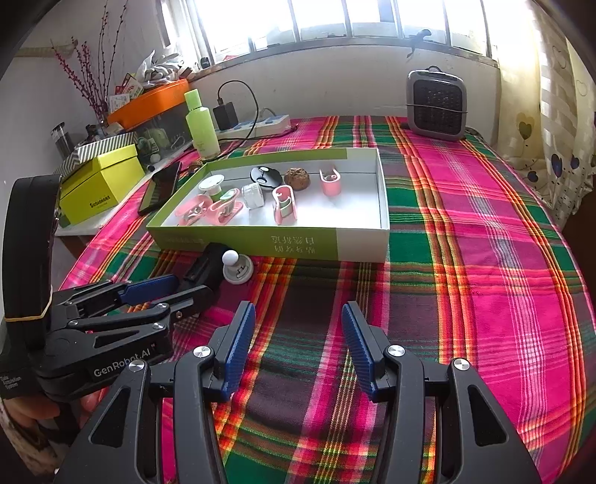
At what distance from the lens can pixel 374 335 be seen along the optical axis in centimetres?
8.8

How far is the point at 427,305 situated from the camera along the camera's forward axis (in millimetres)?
138

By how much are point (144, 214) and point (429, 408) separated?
427mm

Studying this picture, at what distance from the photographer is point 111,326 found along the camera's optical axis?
9.0 cm

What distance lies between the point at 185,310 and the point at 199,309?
0.77 inches

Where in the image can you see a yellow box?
[101, 182]

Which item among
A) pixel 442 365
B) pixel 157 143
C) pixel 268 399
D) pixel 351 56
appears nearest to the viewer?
pixel 442 365

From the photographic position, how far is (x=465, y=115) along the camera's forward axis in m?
0.275

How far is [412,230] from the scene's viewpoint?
0.616 ft

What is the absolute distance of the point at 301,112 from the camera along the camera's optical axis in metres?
0.575

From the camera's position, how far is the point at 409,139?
33.8 cm

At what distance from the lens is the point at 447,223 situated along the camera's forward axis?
18.3 centimetres

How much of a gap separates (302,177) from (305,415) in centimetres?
22.6

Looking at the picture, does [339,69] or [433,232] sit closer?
[433,232]

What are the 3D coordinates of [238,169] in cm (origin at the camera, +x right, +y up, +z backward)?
(-8.1, 11.3, -30.1)

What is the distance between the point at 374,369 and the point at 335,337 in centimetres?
7.0

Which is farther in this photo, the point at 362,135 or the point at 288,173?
the point at 362,135

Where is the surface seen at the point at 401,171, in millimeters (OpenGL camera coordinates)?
(135, 101, -261)
